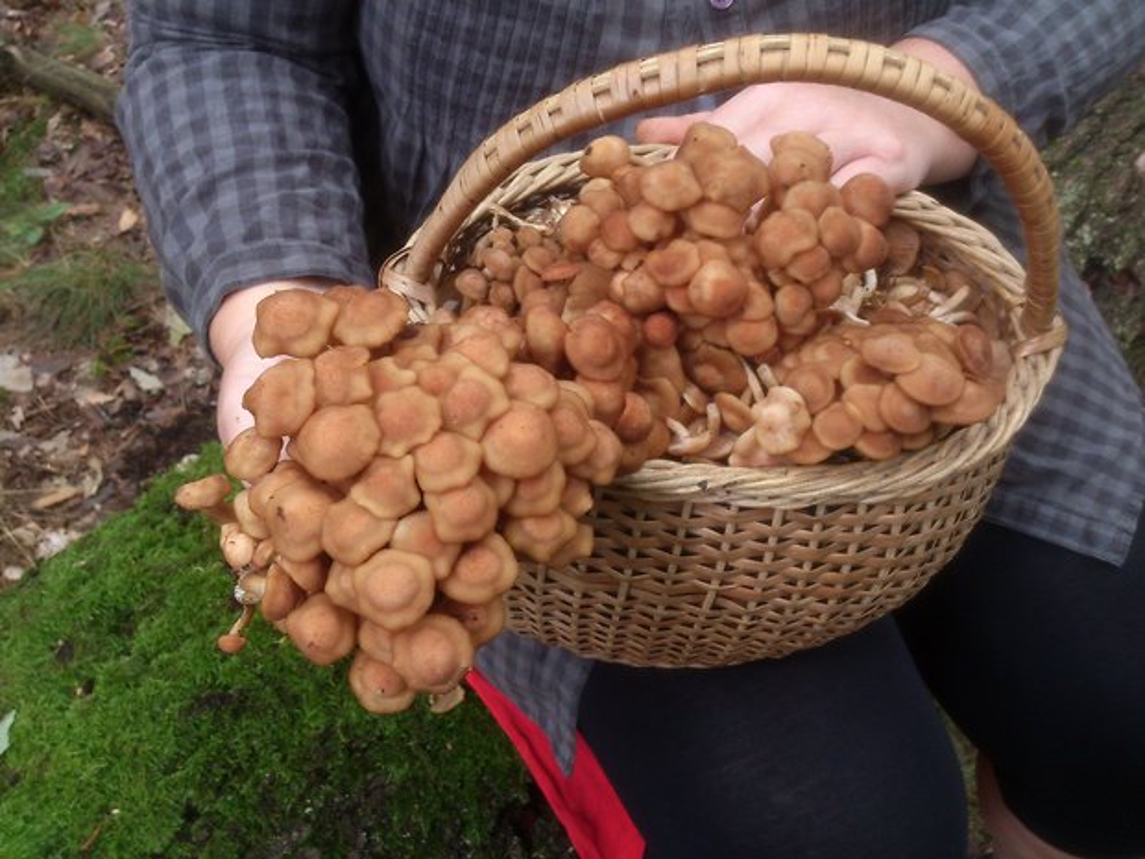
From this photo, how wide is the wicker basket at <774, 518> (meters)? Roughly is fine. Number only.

0.36

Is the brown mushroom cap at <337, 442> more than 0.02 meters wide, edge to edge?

yes

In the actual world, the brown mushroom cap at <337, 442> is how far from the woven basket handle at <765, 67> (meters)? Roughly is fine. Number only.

0.29

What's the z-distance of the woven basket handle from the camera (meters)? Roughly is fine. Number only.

0.88

